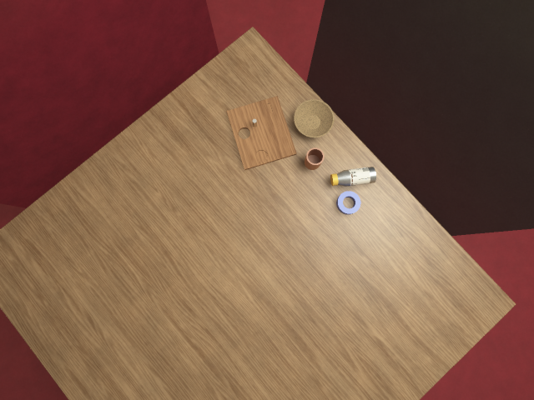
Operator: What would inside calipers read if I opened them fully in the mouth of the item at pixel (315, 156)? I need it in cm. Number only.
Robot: 4
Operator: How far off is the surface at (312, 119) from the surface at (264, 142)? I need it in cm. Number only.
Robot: 15
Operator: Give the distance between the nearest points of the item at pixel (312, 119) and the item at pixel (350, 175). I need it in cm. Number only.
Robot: 10
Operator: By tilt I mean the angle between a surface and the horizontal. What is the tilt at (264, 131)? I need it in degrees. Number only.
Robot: 0
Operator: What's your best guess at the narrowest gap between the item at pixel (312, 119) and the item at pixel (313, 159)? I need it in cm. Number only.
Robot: 4
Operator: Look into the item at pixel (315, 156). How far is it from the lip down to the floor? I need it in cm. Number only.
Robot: 5
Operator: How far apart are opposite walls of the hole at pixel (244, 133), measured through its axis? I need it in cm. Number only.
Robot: 3
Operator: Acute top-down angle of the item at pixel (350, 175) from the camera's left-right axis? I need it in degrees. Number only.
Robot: 7
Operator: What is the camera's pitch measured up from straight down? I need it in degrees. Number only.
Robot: 8
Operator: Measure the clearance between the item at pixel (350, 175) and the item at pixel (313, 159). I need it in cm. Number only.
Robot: 4
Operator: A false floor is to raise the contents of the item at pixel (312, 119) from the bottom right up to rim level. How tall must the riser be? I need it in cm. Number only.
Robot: 3
